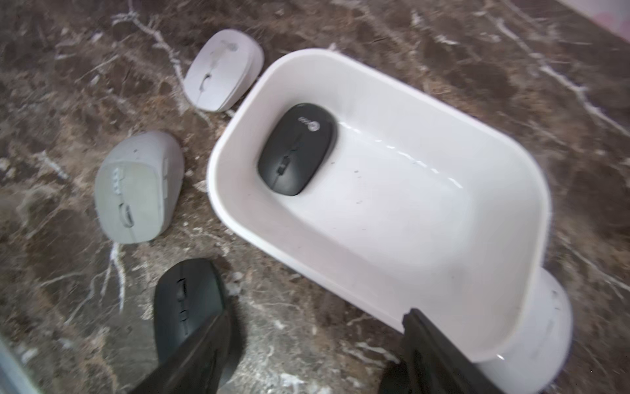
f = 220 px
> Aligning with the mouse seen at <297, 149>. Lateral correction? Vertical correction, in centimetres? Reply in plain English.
Slide 1.6 cm to the left and 3.2 cm up.
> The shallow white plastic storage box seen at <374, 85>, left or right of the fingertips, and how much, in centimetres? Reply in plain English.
Looks like 5.4 cm to the right.
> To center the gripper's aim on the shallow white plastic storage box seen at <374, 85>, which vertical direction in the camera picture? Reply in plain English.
Head up to aim at the shallow white plastic storage box seen at <374, 85>.
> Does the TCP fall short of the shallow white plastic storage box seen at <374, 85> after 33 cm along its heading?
nope
